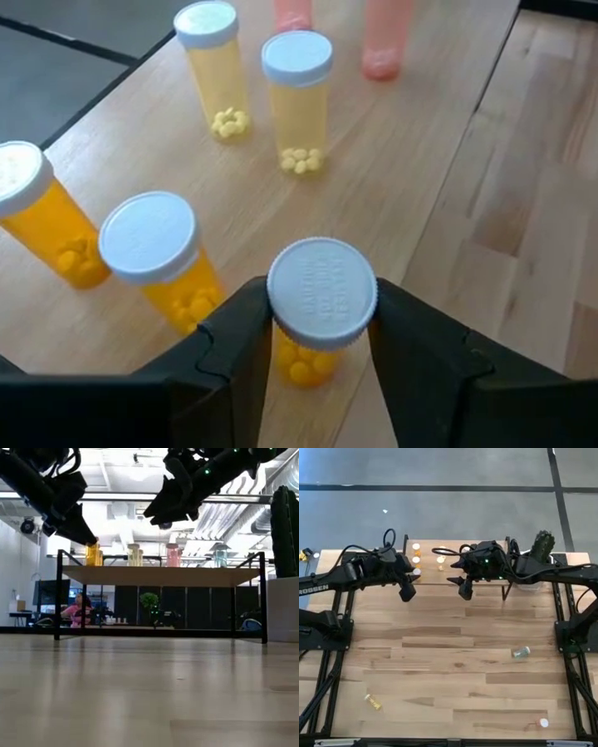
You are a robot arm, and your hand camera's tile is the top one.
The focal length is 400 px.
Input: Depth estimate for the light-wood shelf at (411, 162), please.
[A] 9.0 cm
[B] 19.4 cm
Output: B
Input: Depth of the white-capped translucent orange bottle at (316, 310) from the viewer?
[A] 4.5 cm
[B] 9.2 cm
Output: B
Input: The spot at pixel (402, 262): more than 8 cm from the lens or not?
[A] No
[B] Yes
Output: B
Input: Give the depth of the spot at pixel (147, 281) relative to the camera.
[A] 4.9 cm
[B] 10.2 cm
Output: B
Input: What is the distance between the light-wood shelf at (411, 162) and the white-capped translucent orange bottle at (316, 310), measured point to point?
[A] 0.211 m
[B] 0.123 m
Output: B
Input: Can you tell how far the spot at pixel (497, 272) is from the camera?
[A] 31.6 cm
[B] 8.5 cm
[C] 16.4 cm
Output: A
